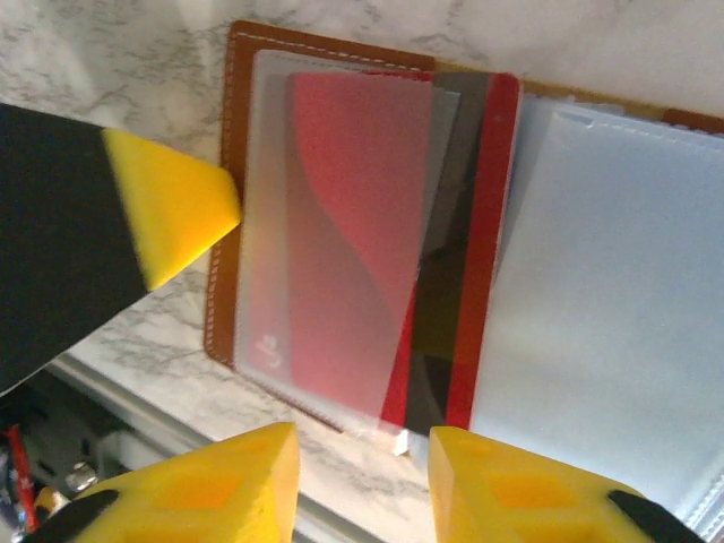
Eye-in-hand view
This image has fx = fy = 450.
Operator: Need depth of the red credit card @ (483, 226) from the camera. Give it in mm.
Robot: 96 millimetres from the camera.
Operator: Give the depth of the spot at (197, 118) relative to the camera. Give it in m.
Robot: The camera is 0.130 metres from the spot at (197, 118).
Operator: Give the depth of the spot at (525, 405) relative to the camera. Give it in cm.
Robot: Approximately 10.8 centimetres.
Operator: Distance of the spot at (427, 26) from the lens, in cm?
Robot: It's 9.5 centimetres away.
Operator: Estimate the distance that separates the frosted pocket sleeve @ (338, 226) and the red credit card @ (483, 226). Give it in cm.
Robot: Best guess: 3.6 centimetres.
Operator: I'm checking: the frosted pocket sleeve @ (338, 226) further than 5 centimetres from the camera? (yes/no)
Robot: yes
